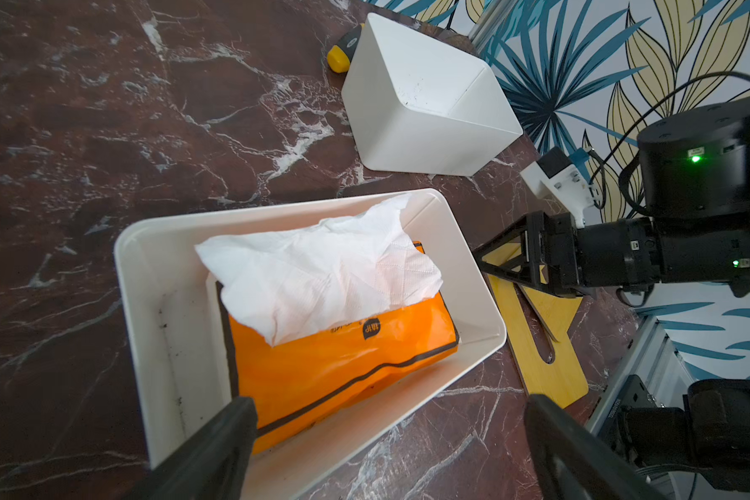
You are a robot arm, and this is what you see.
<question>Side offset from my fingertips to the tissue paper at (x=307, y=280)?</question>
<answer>Left by 1.8 in.</answer>
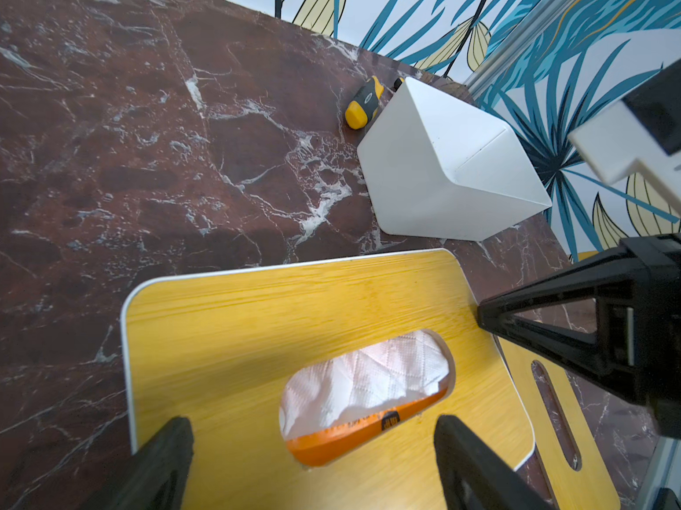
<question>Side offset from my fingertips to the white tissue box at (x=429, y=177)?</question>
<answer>Right by 4.3 in.</answer>
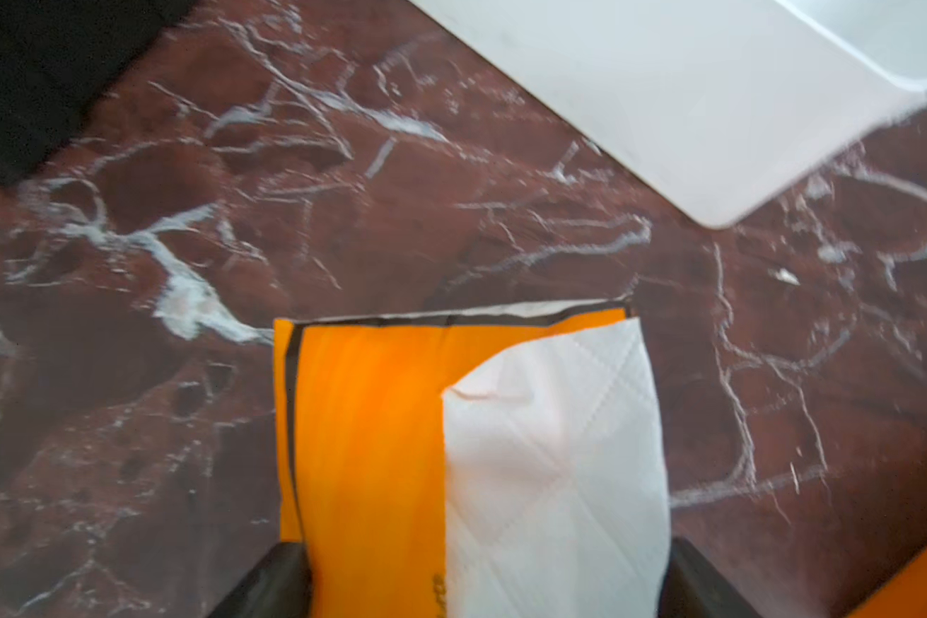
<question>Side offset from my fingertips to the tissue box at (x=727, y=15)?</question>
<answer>Right by 2.9 in.</answer>
